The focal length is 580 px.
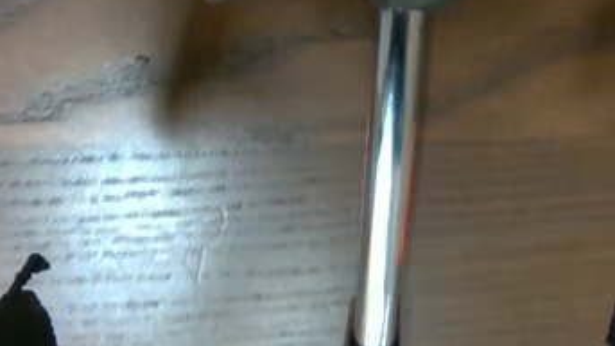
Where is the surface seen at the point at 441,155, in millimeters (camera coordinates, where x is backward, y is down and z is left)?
(-127, -4, -30)

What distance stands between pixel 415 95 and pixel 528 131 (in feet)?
0.089

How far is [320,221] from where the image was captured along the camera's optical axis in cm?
13.5

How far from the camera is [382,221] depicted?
128mm

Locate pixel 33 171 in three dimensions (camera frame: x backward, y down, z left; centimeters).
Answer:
(-13.1, -0.1, 6.1)

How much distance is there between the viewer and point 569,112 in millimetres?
122

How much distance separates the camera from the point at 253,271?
0.141 m

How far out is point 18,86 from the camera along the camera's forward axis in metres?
0.122

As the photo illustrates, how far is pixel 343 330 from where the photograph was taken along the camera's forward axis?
149 mm

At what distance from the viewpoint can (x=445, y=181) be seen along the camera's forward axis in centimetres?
13.0

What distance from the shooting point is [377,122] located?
12.1cm

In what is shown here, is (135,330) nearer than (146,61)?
No

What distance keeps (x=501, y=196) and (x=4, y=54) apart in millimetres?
111

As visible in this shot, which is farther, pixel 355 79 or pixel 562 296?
pixel 562 296

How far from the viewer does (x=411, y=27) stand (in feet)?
0.350

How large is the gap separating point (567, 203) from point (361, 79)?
5.6 cm

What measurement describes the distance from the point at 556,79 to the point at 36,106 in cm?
11.0

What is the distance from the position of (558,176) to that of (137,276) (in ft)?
0.331

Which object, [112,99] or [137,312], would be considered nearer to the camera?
[112,99]

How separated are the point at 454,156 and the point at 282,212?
41mm

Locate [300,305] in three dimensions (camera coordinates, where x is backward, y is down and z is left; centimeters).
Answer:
(-14.6, 3.2, 0.2)
